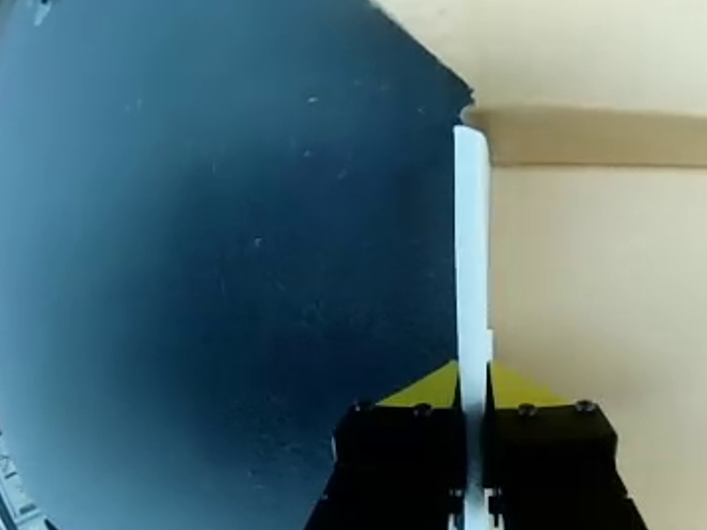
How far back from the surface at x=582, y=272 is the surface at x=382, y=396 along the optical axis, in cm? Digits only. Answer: 3.2
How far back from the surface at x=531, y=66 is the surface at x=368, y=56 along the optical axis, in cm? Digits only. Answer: 3.1
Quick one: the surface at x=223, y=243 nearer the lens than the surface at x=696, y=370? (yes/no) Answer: No
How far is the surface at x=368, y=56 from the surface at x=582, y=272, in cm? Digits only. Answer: 10.0
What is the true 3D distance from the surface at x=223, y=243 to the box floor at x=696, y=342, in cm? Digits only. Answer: 16.5
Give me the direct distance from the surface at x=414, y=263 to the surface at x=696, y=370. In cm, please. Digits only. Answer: 9.4
